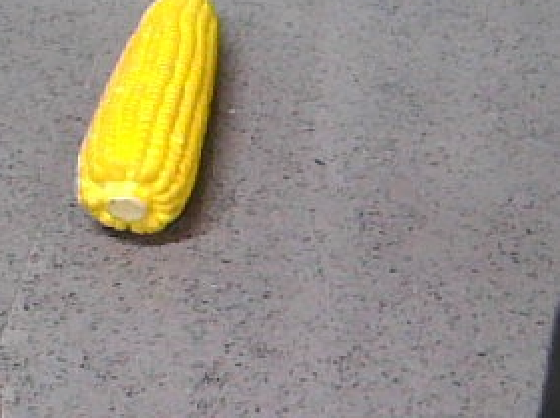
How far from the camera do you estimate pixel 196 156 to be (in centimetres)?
42.4

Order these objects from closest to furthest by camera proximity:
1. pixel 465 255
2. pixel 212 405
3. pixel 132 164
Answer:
pixel 212 405
pixel 132 164
pixel 465 255

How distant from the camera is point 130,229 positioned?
0.429 m

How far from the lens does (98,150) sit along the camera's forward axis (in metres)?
0.405

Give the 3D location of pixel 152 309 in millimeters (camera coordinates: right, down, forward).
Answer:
(-51, 40, 397)

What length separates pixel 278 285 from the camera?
1.341ft

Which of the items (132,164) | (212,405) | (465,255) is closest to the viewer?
(212,405)

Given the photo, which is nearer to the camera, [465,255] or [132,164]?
[132,164]

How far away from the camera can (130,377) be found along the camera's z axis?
372mm

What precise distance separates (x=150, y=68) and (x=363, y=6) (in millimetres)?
178

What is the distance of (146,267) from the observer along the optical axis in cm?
41.3

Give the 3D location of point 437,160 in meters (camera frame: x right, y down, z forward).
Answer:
(0.075, -0.023, 0.471)

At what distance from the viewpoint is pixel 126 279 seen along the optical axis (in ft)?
1.339

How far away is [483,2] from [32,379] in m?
0.352

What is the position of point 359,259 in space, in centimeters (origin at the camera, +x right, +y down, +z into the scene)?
(3.4, 2.1, 42.2)

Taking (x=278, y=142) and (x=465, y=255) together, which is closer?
(x=465, y=255)

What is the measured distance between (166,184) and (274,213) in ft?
0.197

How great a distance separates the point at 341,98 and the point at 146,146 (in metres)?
0.139

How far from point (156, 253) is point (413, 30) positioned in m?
0.222

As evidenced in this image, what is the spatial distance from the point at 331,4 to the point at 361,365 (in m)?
0.264

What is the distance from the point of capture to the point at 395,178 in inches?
18.17

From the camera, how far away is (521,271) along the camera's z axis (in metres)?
0.420

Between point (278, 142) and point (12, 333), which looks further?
point (278, 142)
